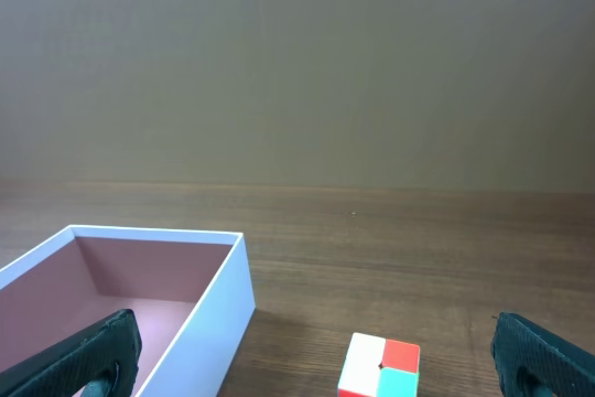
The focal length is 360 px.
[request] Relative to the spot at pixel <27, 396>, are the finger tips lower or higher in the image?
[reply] higher
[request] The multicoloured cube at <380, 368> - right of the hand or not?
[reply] yes
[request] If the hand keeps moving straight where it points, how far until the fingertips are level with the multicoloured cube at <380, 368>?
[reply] roughly 10.3 centimetres
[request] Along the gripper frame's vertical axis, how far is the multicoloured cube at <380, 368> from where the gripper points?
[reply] down: 13.8 centimetres
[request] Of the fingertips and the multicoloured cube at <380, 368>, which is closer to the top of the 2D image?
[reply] the fingertips
